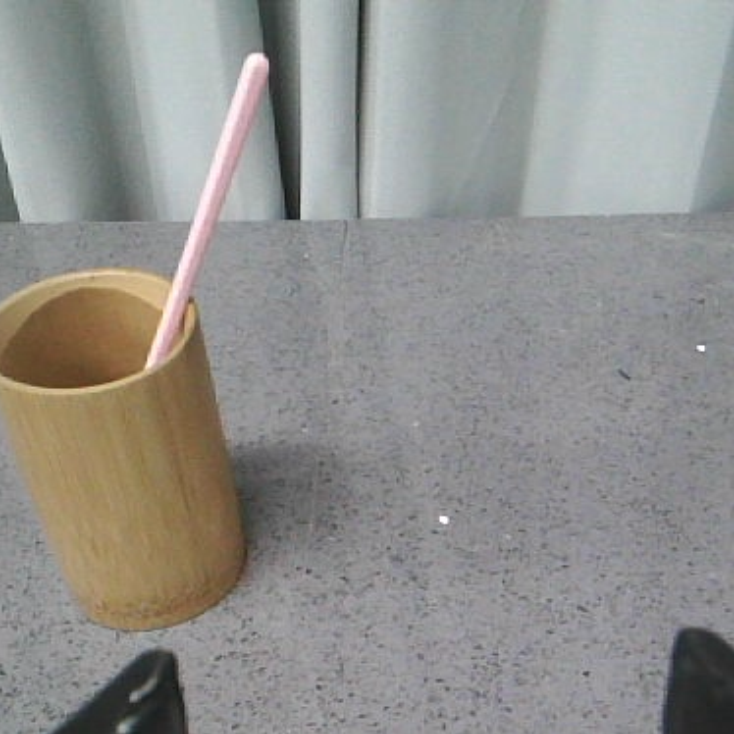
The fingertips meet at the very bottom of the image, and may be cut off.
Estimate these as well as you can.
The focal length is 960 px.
Robot, how far are your fingertips from the bamboo cylinder, in mm?

About 252 mm.

